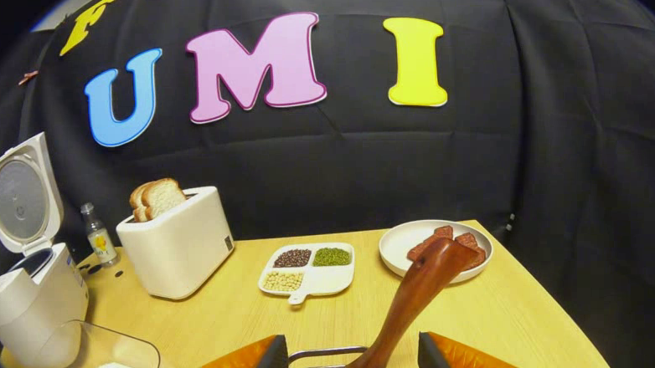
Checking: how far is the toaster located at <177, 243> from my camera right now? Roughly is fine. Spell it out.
thirty-nine centimetres
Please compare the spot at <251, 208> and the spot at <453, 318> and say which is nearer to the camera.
the spot at <453, 318>
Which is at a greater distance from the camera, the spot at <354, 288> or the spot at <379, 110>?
the spot at <379, 110>
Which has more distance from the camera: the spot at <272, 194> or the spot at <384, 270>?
the spot at <272, 194>
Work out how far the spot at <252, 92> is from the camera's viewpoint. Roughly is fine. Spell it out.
sixty-two centimetres
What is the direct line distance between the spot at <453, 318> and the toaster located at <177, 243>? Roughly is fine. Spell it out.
forty-three centimetres
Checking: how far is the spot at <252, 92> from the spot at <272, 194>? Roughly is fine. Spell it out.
thirty centimetres
